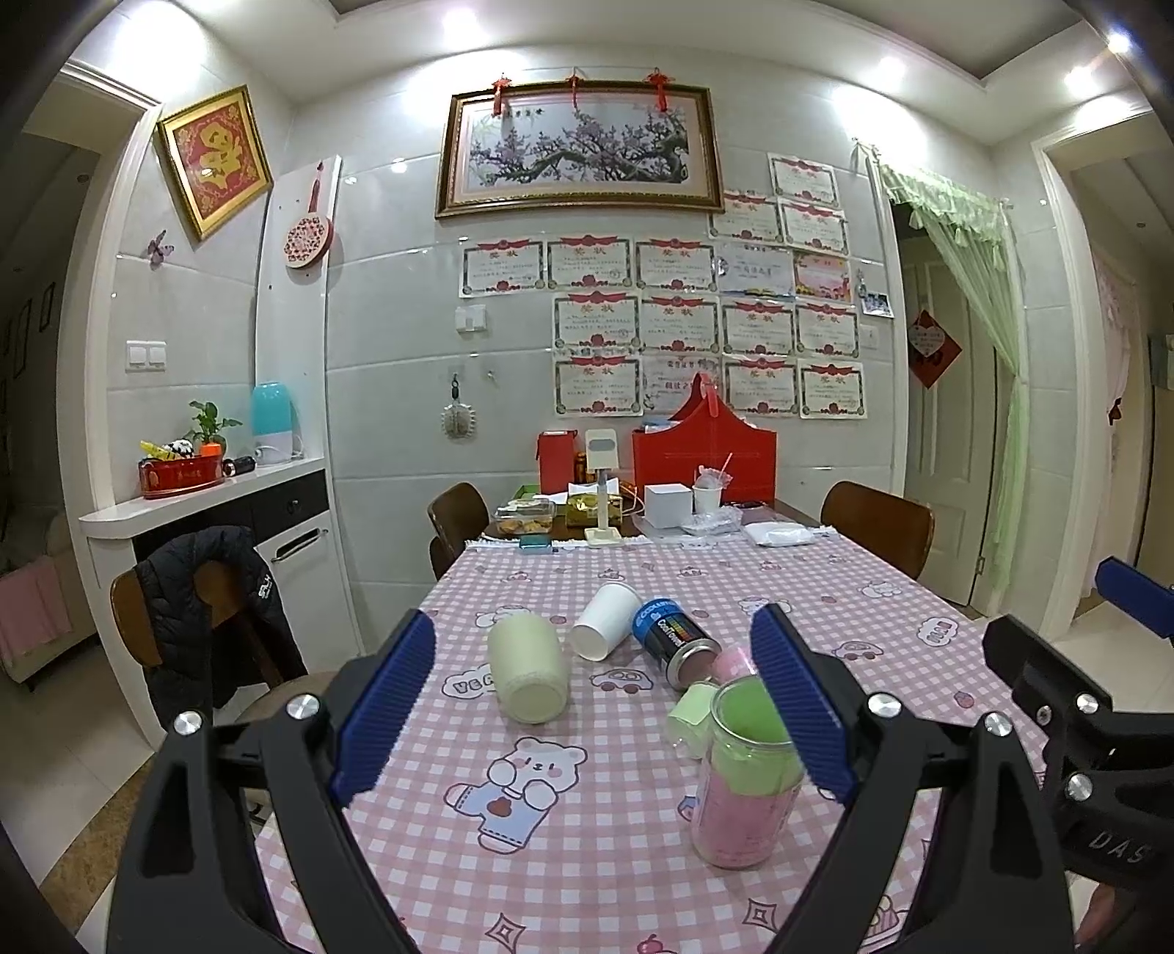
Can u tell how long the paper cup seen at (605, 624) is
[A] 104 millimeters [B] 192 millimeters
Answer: [A]
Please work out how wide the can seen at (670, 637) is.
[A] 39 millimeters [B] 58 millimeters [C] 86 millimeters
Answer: [B]
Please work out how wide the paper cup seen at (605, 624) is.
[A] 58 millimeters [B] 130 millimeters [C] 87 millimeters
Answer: [A]
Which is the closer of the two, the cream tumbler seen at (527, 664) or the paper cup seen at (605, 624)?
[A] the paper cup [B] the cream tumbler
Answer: [B]
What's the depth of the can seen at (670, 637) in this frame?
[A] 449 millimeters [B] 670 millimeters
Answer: [A]
